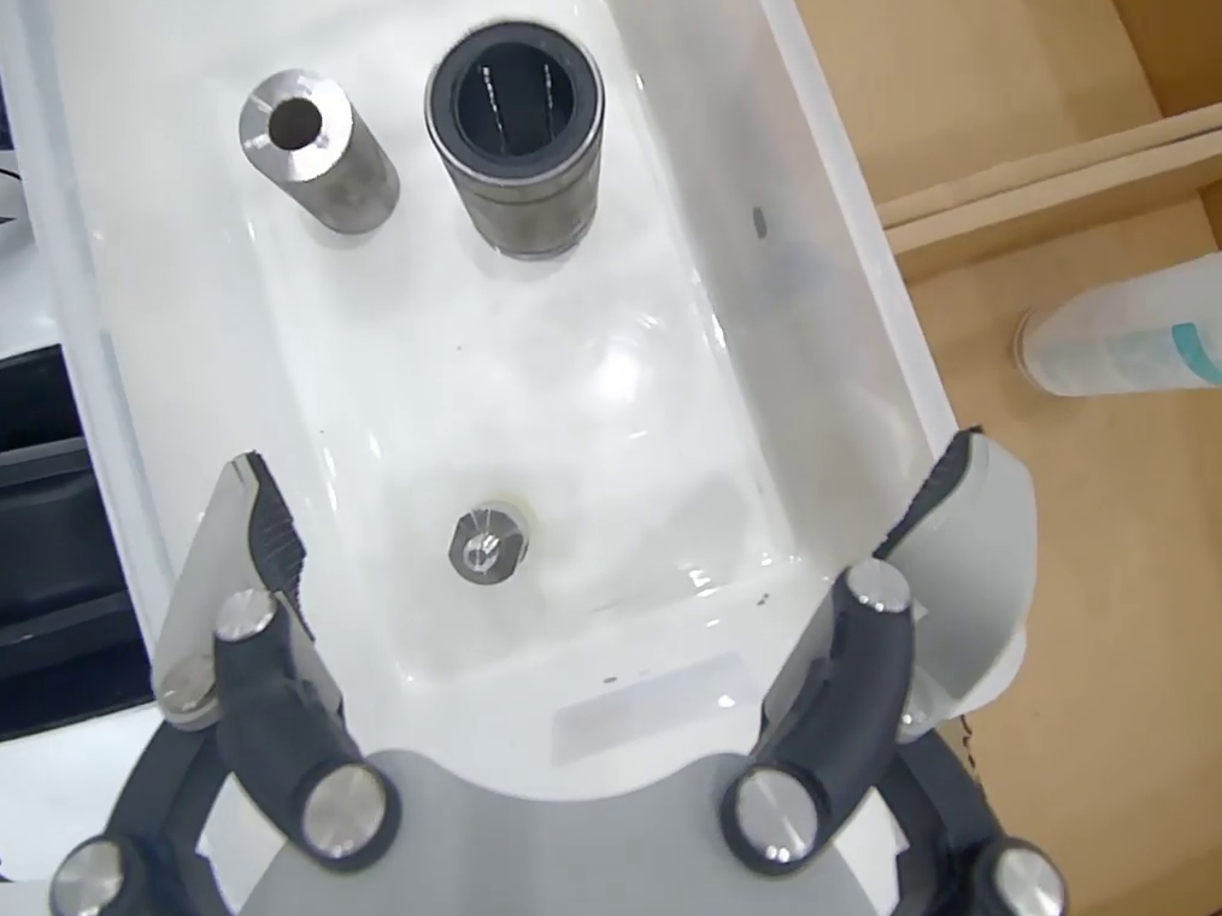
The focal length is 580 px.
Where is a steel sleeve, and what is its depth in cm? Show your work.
Location: (316, 157)
Edge pixels: (287, 194), (355, 112)
Size in the image = sqrt((355 - 287)^2 + (194 - 112)^2) = 107 px
True size: about 3.4 cm
Distance from the camera = focal length * true size / size in the image = 580 * 3.4 / 107 = 18.4 cm
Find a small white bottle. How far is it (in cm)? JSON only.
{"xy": [1182, 334], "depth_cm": 15.4}
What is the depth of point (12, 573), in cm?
51.1
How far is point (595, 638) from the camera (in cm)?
22.5
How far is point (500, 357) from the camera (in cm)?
22.7
